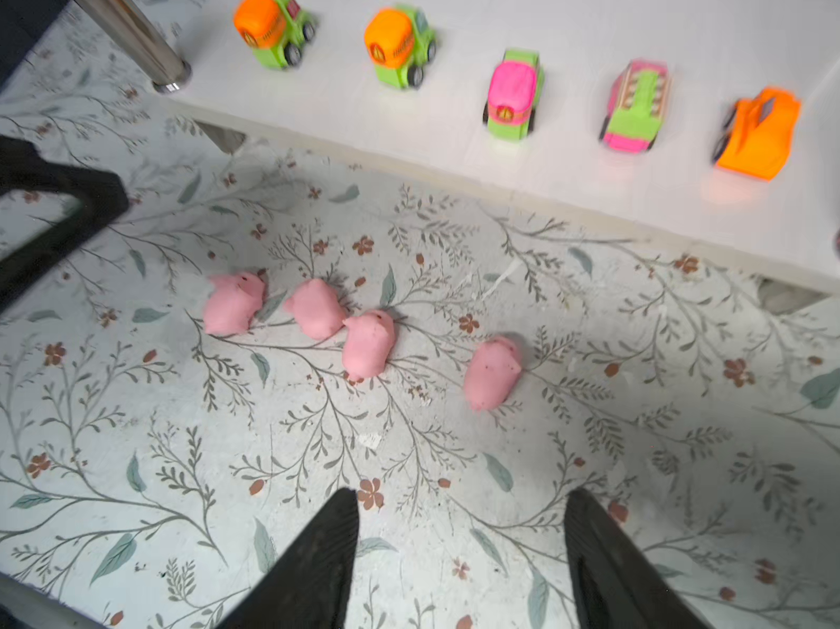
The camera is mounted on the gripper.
How far apart are the fingertips and the pink pig located at (235, 300) in centimeters? Tell me briefly.
23.1 centimetres away.
For a straight-on approach to the metal leg located at (155, 58), what lateral and vertical repositioning does the gripper need first in centimeters? Answer in a sentence.
I'd say 21.1 centimetres left and 12.0 centimetres up.
Along the direction of approach, how far does the metal leg located at (155, 58) lie ahead of the tips in centimeters? Tell me briefly.
About 23.4 centimetres, forward only.
